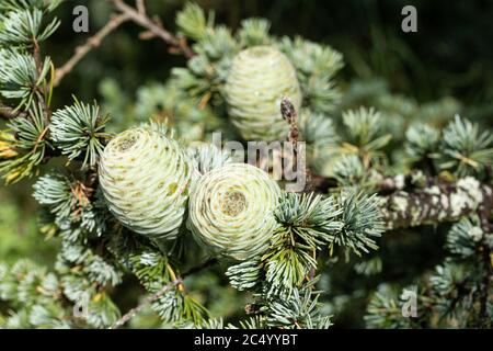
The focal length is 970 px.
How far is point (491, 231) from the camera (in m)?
0.558
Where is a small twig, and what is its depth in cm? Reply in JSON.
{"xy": [161, 292], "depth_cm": 49.0}
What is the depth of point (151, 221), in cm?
46.6
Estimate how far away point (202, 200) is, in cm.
45.3
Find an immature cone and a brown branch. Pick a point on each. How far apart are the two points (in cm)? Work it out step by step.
Immature cone: at (146, 181), depth ≈ 45.5 cm
Brown branch: at (89, 46), depth ≈ 62.2 cm
Difference across the image ≈ 10.1 cm
Depth difference = 62.2 - 45.5 = 16.7 cm
Straight-line distance = √(difference across the image² + depth difference²) = √(10.1² + 16.7²) = 19.5 cm
